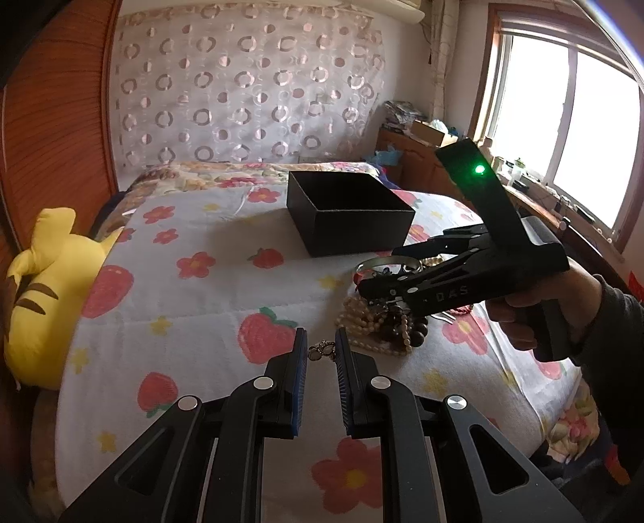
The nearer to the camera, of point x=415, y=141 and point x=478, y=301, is point x=478, y=301.
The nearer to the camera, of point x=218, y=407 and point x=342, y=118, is point x=218, y=407.
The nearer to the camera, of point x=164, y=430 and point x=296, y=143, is point x=164, y=430.
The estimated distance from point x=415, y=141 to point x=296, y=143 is one hundred one centimetres.
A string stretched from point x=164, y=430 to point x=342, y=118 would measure two hundred thirty-two centimetres.
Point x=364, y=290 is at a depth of twenty-one centimetres.
